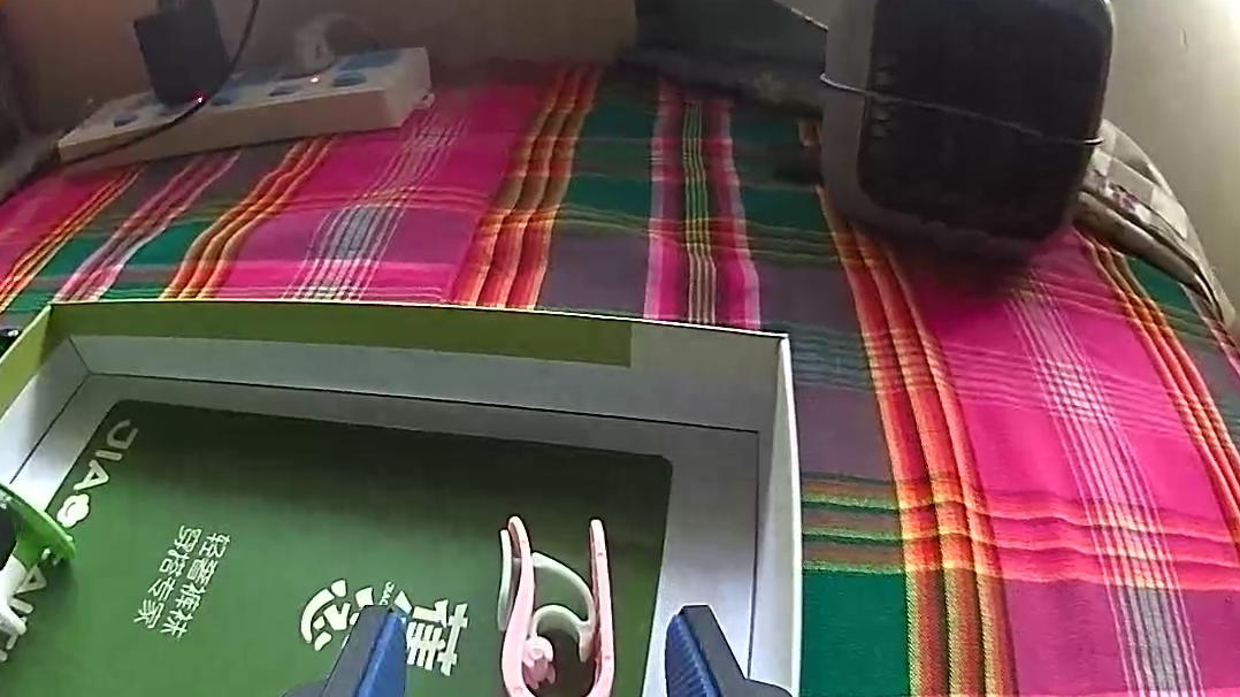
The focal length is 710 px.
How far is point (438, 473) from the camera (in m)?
0.19
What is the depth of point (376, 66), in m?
0.36
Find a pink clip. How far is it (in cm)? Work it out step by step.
Location: (523, 628)
Opposite edges: (503, 631), (612, 631)
Span in the image = 612 − 503 = 109 px
True span ≈ 2.1 cm
Depth = focal length × true span ÷ span in the image = 710 × 2.1 ÷ 109 = 13.7 cm
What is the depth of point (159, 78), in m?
0.36
